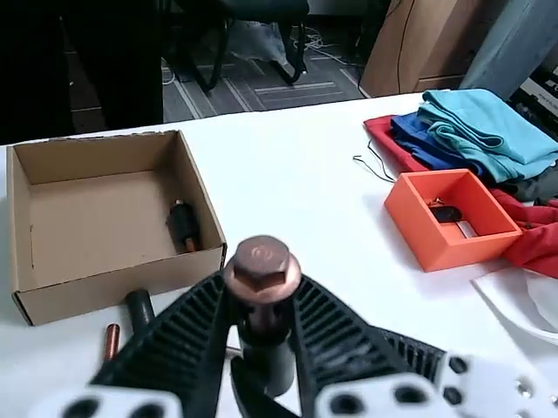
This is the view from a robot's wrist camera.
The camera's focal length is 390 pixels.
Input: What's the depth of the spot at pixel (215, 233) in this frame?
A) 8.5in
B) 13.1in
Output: B
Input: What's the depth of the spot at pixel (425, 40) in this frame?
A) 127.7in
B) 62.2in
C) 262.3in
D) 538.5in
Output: B
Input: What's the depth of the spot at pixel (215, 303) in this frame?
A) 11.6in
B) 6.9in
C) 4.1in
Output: C
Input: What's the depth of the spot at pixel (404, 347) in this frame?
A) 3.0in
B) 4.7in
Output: B
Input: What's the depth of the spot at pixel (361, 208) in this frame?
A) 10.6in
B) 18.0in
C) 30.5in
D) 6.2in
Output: B
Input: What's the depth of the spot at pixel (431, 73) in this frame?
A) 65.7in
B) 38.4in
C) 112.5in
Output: A
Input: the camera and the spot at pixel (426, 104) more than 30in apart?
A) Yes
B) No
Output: B
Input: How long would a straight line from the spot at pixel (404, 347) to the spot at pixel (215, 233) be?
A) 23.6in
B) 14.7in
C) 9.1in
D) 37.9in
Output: C
